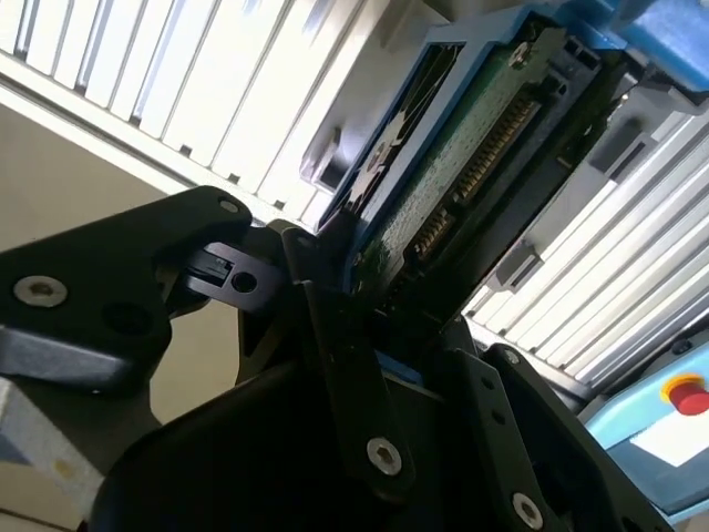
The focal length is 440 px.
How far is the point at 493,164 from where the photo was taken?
0.335ft

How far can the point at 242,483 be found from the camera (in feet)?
0.206

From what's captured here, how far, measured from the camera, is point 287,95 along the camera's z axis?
0.308 metres

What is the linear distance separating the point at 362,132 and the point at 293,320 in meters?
0.242

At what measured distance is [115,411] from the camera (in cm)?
6.7

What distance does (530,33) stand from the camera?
0.340 ft

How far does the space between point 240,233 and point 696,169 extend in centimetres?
36.7

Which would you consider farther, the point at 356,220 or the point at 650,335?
the point at 650,335

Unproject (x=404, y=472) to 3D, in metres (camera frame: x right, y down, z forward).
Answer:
(0.008, 0.033, 0.068)

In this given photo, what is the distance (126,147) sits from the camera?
1.096 ft

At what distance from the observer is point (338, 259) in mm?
140

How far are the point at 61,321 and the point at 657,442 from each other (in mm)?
535

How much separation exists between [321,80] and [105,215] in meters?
0.211

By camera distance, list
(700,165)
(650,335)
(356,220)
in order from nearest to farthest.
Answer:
(356,220), (700,165), (650,335)

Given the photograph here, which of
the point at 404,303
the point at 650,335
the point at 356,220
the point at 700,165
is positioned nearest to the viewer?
the point at 404,303

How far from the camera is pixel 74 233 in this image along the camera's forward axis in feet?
0.267

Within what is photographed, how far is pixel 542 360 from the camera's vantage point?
0.428 meters

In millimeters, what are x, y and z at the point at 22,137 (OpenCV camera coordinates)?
(-253, -96, 332)

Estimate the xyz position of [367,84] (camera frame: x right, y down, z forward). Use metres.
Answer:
(0.010, -0.121, 0.298)

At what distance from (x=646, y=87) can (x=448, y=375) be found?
0.923 feet

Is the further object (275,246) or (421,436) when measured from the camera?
(275,246)

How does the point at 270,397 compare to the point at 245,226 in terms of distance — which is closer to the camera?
the point at 270,397

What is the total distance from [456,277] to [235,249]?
5.5 cm
